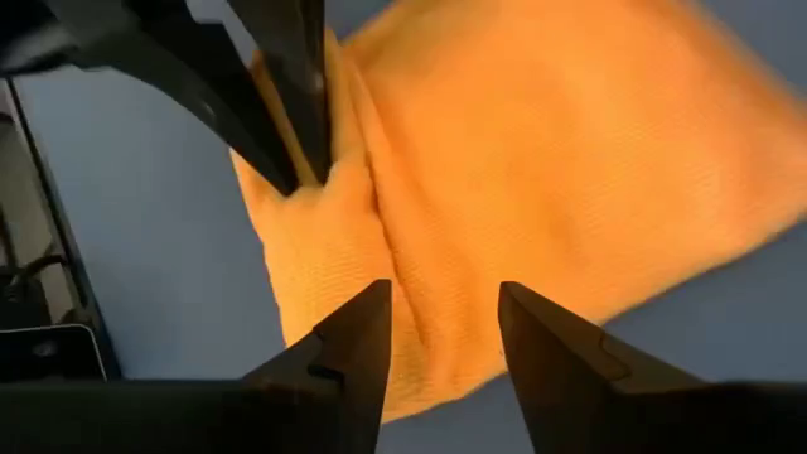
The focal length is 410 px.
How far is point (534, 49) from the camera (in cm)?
15.2
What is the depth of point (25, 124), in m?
0.304
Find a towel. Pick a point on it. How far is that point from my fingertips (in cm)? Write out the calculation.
Where the fingertips would meet: pixel (445, 298), depth ≈ 10.9 cm
Towel: pixel (542, 177), depth ≈ 14.5 cm
Ahead = object depth - fingertip depth = 14.5 - 10.9 = 3.6 cm
Right of the fingertips ≈ 3.8 cm
Down from the fingertips ≈ -3.7 cm
Distance = √(ahead² + right² + down²) = √(3.6² + 3.8² + (-3.7)²) = 6.4 cm
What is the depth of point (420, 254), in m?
0.152
